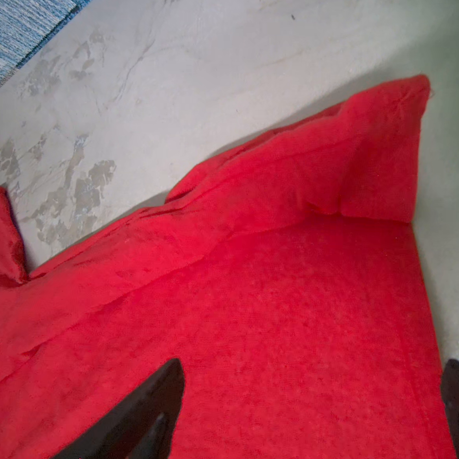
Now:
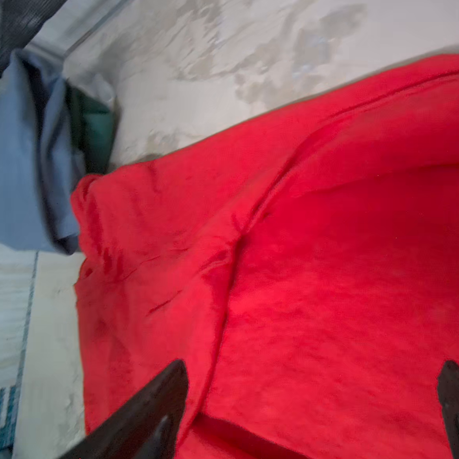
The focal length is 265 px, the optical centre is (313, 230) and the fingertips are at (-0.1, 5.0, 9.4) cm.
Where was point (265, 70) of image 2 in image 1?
[57, 214]
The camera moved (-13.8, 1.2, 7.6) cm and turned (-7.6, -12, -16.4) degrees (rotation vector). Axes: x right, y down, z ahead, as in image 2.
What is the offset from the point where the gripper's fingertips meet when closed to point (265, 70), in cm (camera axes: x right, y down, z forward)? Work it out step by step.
In image 1: (57, 214)
Lens distortion: small
With the camera's turn undone = (57, 214) rotated by (7.6, 12, 16.4) degrees = (158, 128)
Disparity in x = 158 - 265 = -107 px
Pixels from centre = 158 - 313 = -155 px
Depth = (focal length * move right - pixels from centre * move ahead) / disparity = (265 * (-13.8) - (-155) * 7.6) / (-107) = (-3657 - (-1178)) / (-107) = -2479 / (-107) = 23.2 cm
Right of the camera ~ -4.2 cm
Down from the camera ~ -13.2 cm
From the fingertips = (right, down, depth) - fingertips = (-4.2, -13.2, 23.2) - (-0.1, 5.0, 9.4) = (-4.1, -18.2, 13.8) cm
Between the fingers? no
